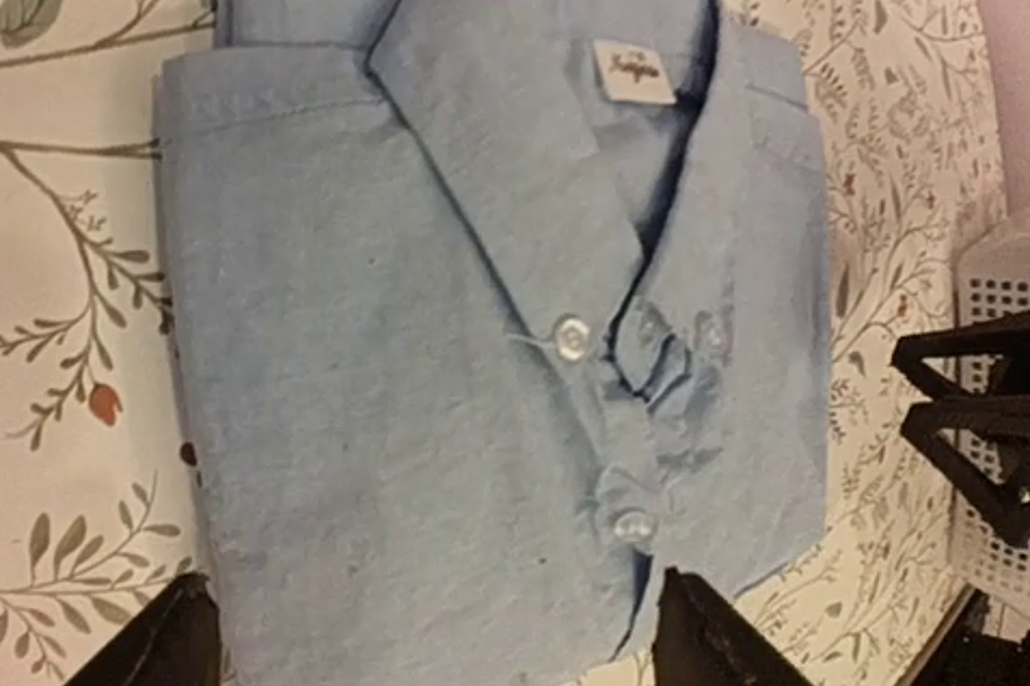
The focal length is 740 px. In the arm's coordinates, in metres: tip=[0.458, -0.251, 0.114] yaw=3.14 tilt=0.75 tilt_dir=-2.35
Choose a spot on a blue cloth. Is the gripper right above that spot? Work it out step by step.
Blue cloth: pixel (411, 197)
Spot straight below the gripper: (249, 481)
Error right in the picture ≈ 0.041 m
Error up in the picture ≈ 0.068 m
Picture right, in the arm's axes = (cos(yaw), sin(yaw)) = (cos(3.14), sin(3.14)) = (-1.000, 0.002)
Picture up, in the arm's axes = (-sin(yaw), cos(yaw)) = (-0.002, -1.000)
Move = error right × picture right + error up × picture up = 0.041 × (-1.000, 0.002) + 0.068 × (-0.002, -1.000) = (-0.041, -0.068) m
Target = tip + move = (0.458, -0.251) + (-0.041, -0.068) = (0.417, -0.319) m
Length of the move = √((-0.041)² + (-0.068)²) = 0.079 m
Lined up (within 0.02 m)? 0.079 ≥ 0.02, so no
